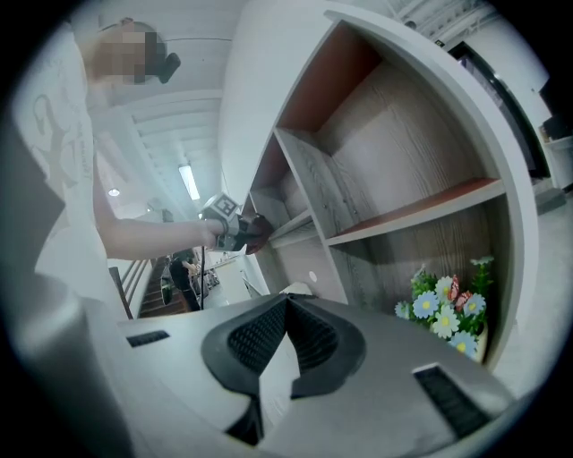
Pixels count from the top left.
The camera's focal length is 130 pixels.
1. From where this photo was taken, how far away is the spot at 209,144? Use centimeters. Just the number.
183.4
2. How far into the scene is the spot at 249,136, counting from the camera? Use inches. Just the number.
29.6
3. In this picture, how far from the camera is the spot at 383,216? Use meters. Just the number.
0.210
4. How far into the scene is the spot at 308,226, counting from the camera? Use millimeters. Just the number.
466
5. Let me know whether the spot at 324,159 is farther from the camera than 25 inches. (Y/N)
N
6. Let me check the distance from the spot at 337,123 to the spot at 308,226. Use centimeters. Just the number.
32.2
